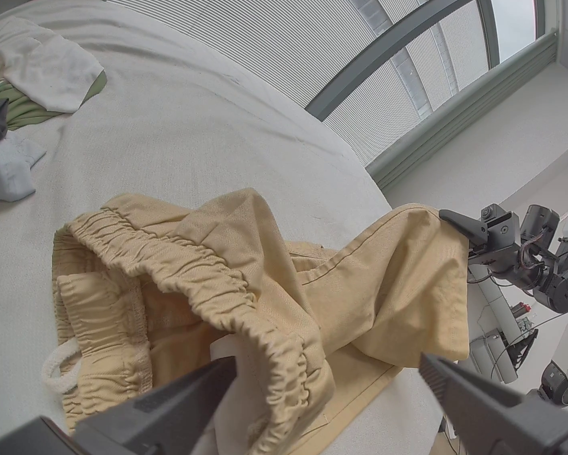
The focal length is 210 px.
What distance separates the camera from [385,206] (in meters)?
0.92

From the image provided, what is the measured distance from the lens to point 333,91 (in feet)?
3.93

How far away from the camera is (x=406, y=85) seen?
1192 mm

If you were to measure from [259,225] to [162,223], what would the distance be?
0.06m

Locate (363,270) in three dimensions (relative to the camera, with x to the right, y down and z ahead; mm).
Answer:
(68, 36, 166)

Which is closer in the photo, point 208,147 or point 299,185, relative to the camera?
point 208,147

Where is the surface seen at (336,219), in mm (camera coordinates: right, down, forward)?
(107, -18, 421)

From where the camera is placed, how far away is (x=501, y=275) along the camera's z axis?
0.19 meters

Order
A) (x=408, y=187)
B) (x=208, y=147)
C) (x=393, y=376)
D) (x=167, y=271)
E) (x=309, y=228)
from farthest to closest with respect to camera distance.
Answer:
(x=408, y=187)
(x=309, y=228)
(x=208, y=147)
(x=393, y=376)
(x=167, y=271)

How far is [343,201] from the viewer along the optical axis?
51.7 cm

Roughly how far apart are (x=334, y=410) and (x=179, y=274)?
190 mm

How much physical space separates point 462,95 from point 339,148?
132.4 centimetres

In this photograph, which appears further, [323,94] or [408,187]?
[408,187]

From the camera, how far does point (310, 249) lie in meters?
0.26

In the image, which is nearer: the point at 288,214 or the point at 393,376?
the point at 393,376

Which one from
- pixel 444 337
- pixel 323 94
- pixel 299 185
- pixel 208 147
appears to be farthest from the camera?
pixel 323 94

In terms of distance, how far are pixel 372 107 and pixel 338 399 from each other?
1.66m

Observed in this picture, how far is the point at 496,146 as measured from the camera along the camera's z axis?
1.20 m

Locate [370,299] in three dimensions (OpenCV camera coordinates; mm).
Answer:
(72, 60, 158)

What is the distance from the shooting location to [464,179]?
140.4cm

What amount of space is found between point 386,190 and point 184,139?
1.99 meters

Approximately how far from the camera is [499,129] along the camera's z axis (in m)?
1.18

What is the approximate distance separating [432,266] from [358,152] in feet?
5.44
